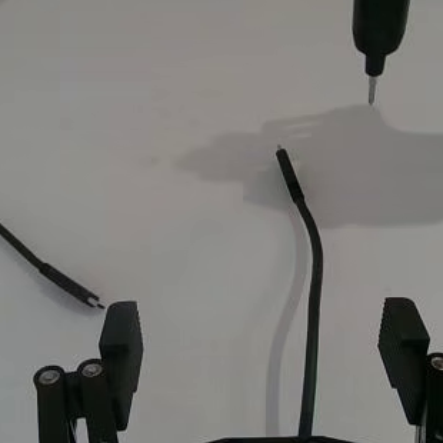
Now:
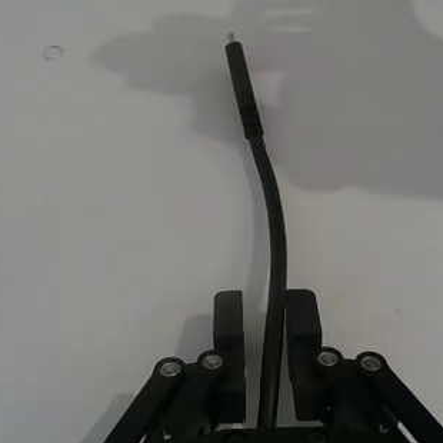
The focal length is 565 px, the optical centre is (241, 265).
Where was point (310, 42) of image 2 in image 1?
[315, 141]
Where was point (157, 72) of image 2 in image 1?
[219, 169]
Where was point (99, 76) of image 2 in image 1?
[183, 175]
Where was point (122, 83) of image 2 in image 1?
[198, 178]
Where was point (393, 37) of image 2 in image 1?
[368, 133]
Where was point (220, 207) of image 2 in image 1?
[269, 243]
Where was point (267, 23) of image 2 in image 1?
[286, 133]
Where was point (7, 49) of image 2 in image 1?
[124, 165]
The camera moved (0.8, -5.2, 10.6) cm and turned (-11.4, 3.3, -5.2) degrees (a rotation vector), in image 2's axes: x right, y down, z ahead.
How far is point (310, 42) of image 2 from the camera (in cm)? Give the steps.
Same point in image 1: (315, 141)
Lens distortion: small
With the camera's turn undone = (315, 141) rotated by (11.4, -3.3, 5.2) degrees = (303, 24)
Parallax in y = 24 - 42 = -18 px
Pixels from centre = 24 - 265 = -241 px
Depth = (focal length * move down - pixels from centre * move ahead) / parallax = (565 * (-5.2) - (-241) * 10.6) / (-18) = (-2938 - (-2554.6)) / (-18) = -383.4 / (-18) = 21.3 cm
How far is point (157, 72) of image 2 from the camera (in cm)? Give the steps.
Same point in image 1: (219, 169)
Lens distortion: small
With the camera's turn undone = (219, 169) rotated by (11.4, -3.3, 5.2) degrees = (199, 44)
Parallax in x = 199 - 157 = 42 px
Pixels from centre = 199 - 241 = -42 px
Depth = (focal length * move right - pixels from centre * move ahead) / parallax = (565 * 0.8 - (-42) * 10.6) / 42 = (452 - (-445.2)) / 42 = 897.2 / 42 = 21.4 cm
